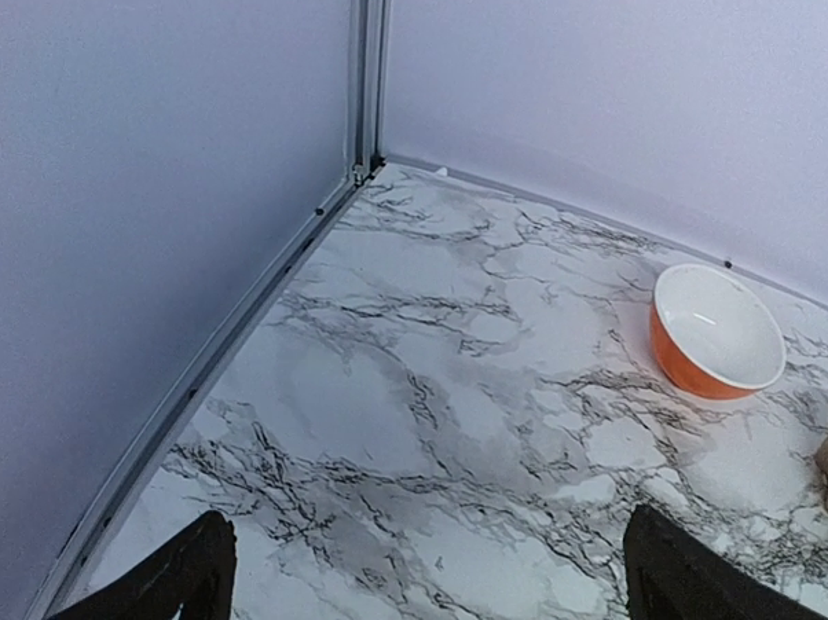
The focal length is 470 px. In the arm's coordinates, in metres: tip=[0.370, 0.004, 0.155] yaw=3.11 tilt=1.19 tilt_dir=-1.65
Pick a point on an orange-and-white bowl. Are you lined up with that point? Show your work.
Orange-and-white bowl: pixel (715, 338)
Going straight down, the gripper lands at: (398, 604)
Offset right in the image ≈ 0.245 m
Offset up in the image ≈ 0.167 m
Image right, in the arm's axes = (cos(yaw), sin(yaw)) = (cos(3.11), sin(3.11)) = (-1.000, 0.032)
Image up, in the arm's axes = (-sin(yaw), cos(yaw)) = (-0.032, -1.000)
Move = offset right * image right + offset up * image up = 0.245 * (-1.000, 0.032) + 0.167 * (-0.032, -1.000) = (-0.250, -0.159) m
New position = tip + move = (0.370, 0.004) + (-0.250, -0.159) = (0.120, -0.155) m
Length of the move = sqrt((-0.250)^2 + (-0.159)^2) = 0.296 m
Lined up (within 0.02 m)? 0.296 >= 0.02, so no
